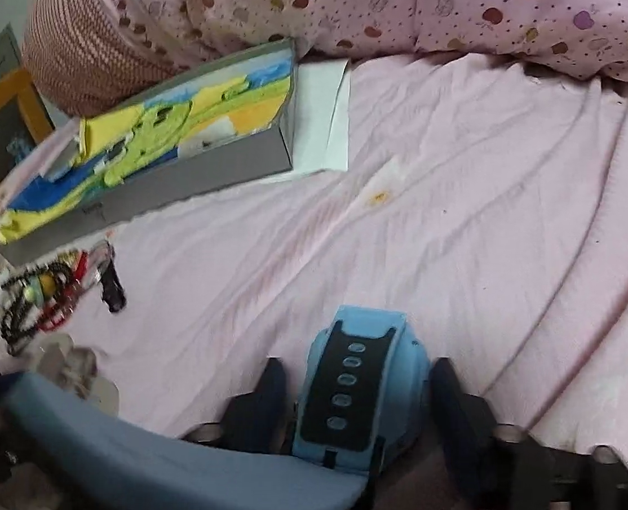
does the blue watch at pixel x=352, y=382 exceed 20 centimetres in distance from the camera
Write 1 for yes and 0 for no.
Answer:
0
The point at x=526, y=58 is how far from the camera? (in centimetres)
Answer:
25.2
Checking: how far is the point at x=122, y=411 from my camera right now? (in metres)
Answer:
0.132
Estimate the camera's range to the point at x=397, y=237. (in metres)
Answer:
0.157
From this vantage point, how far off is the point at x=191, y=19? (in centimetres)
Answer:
35.9
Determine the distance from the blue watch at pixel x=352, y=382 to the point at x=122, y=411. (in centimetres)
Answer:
11.7
